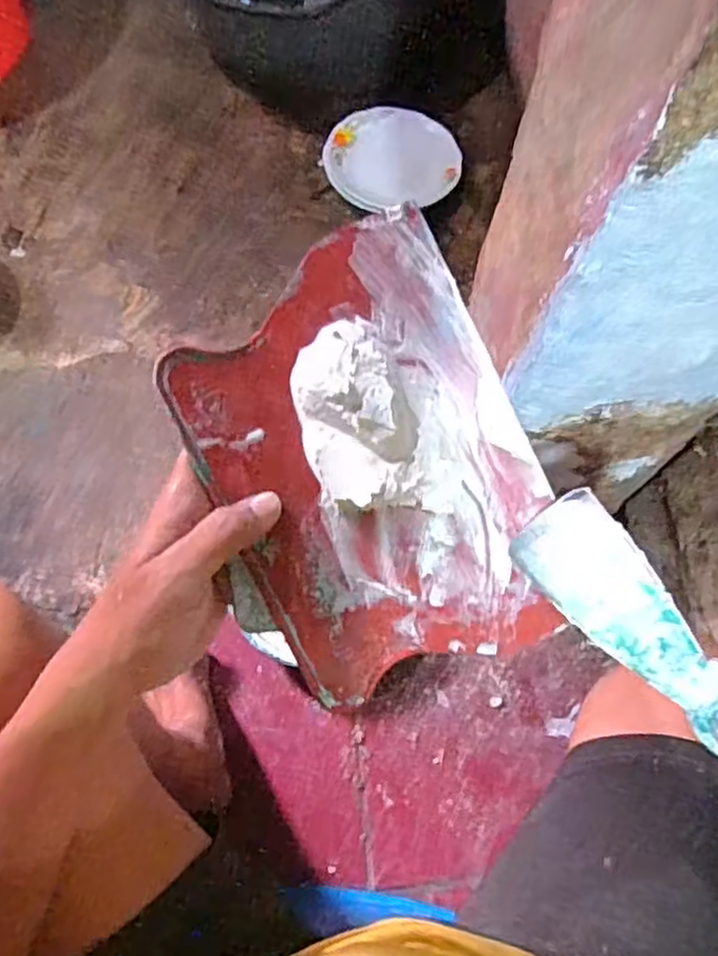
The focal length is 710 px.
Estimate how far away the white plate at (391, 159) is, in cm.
111.3
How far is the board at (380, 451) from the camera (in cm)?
31.5
